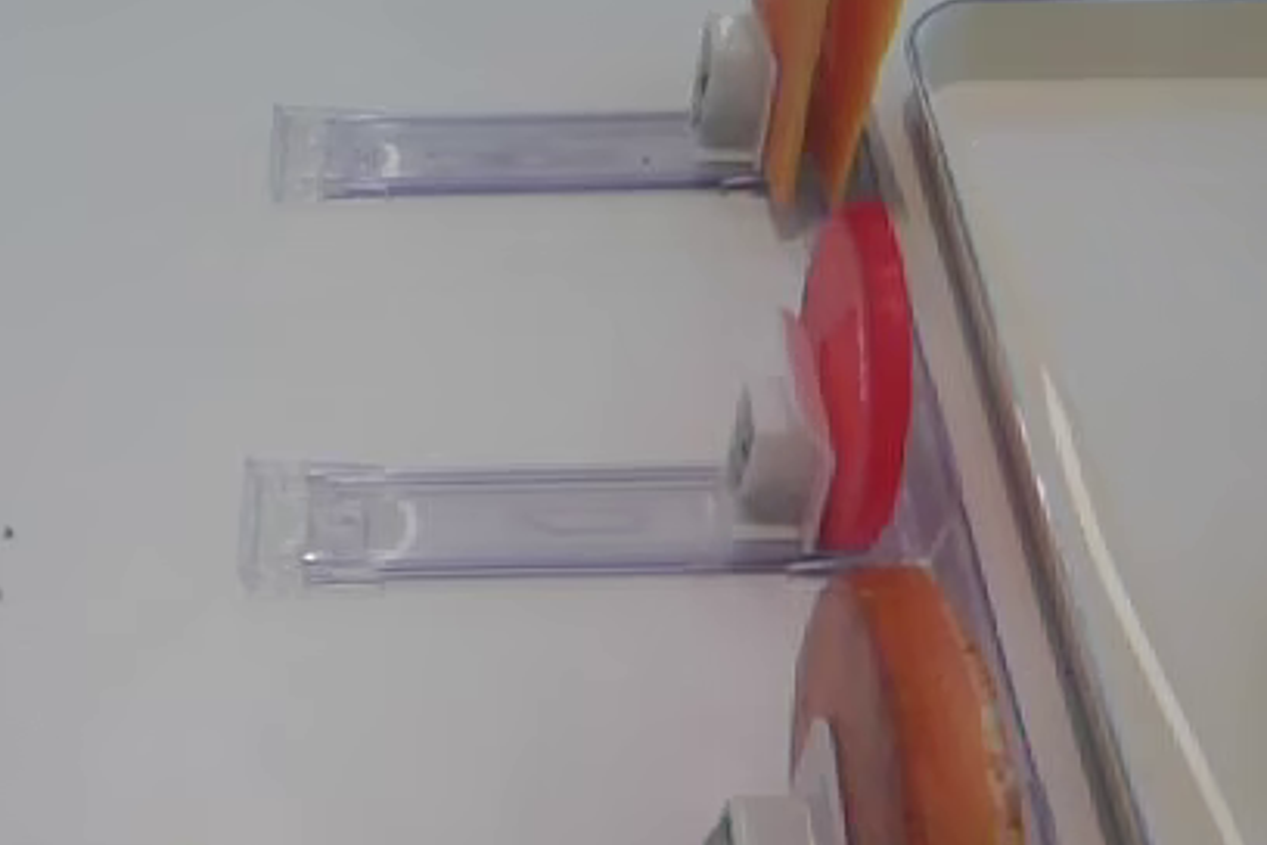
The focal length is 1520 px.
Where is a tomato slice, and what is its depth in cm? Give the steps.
Location: (852, 299)
Edges: (857, 203), (857, 548)
Size in pixels = 548 − 203 = 345 px
Physical size ≈ 7.9 cm
Distance = focal length × physical size ÷ size in pixels = 1520 × 7.9 ÷ 345 = 34.8 cm
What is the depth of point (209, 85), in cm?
51.0
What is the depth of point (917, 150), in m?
0.48
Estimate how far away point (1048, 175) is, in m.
0.48
